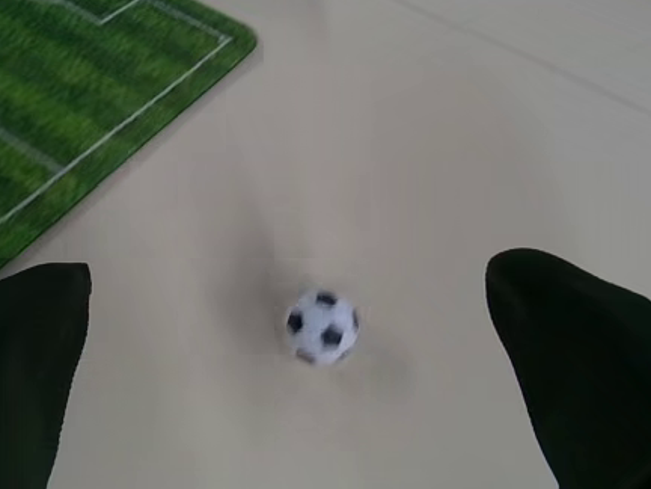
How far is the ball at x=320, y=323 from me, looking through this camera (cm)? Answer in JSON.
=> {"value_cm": 17.7}
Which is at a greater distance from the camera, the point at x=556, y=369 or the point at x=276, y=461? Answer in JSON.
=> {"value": "point at x=276, y=461"}
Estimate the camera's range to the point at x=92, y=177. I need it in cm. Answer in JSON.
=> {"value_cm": 20.2}
